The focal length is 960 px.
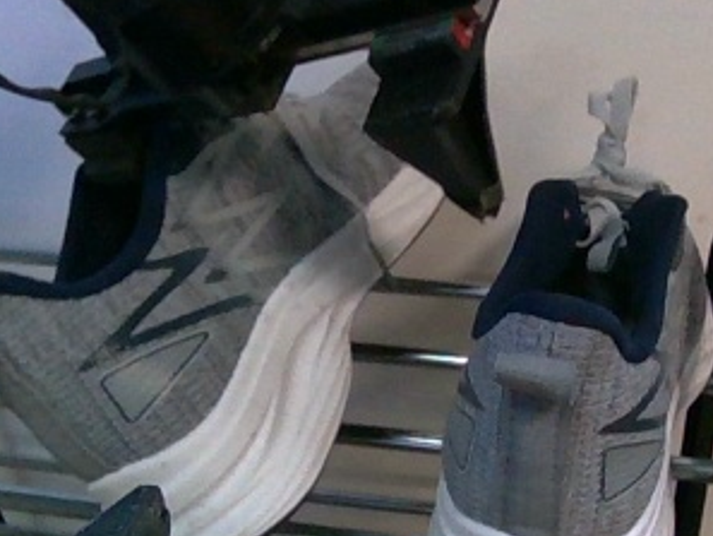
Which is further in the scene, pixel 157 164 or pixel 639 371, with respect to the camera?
pixel 157 164

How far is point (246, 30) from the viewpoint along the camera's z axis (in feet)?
0.96

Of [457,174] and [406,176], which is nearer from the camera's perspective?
[457,174]

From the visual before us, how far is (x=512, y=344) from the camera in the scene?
0.24 meters

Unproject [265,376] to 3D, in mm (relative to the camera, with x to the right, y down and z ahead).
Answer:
(-29, 36, 322)

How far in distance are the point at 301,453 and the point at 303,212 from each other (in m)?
0.09

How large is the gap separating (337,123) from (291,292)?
0.07 m

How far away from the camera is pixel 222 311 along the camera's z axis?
12.71 inches

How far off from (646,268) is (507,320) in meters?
0.09

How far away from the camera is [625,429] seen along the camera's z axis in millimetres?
261

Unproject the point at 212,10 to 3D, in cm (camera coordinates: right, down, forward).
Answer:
(-4.0, -7.4, 28.6)

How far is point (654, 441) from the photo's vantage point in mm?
278

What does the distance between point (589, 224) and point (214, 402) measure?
0.15 metres

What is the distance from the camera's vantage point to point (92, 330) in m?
0.31

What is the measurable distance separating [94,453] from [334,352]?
0.287 ft

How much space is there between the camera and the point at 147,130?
1.072 ft

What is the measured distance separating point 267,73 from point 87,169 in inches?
2.82

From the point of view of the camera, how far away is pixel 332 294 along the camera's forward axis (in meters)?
0.35

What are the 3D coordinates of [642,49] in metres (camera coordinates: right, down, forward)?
(0.136, -0.105, 0.448)

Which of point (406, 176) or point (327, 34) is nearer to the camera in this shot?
point (327, 34)

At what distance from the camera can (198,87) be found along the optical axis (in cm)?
29.8
